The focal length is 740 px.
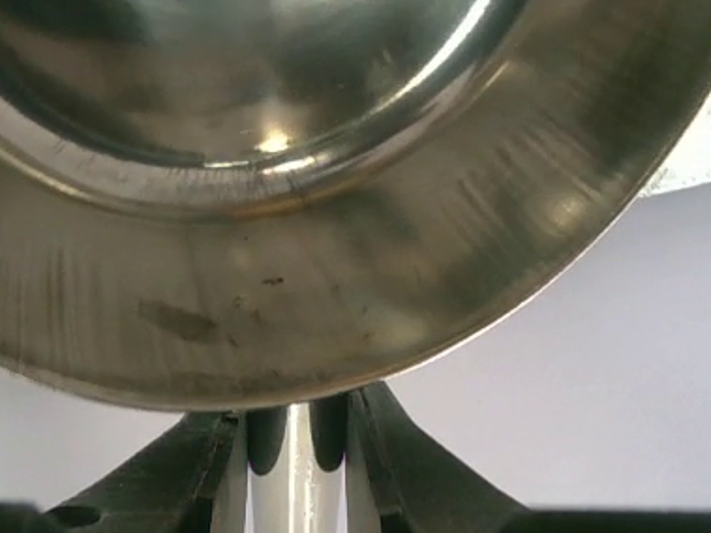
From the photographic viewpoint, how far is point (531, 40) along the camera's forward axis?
0.127m

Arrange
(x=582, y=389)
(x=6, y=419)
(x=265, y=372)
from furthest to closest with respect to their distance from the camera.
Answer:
(x=6, y=419) > (x=582, y=389) > (x=265, y=372)

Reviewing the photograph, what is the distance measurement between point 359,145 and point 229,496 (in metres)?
0.070

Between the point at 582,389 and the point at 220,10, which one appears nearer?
the point at 220,10

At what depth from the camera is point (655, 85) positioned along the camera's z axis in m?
0.119

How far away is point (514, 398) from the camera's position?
0.415 metres

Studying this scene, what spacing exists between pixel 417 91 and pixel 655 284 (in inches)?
13.40

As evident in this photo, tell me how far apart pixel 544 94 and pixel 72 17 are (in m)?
0.078

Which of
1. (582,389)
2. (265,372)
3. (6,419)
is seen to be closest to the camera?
(265,372)

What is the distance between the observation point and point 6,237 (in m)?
0.103

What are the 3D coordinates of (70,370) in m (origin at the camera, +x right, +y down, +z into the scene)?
(-0.039, 0.014, 0.099)

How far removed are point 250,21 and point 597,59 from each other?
2.25 inches

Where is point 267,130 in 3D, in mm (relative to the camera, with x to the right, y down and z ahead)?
(-15, -23, 126)

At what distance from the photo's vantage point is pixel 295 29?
123mm

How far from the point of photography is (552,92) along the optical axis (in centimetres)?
12.6

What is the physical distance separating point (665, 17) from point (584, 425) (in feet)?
1.068

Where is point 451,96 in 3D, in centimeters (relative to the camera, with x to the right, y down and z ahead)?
(1.6, -2.9, 13.0)

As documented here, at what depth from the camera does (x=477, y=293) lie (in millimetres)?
119

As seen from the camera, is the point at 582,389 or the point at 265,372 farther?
the point at 582,389

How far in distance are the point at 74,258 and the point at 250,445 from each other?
0.040 m

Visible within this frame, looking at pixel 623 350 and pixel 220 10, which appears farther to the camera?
pixel 623 350

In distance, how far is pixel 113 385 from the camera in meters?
0.101

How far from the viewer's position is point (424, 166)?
0.129m
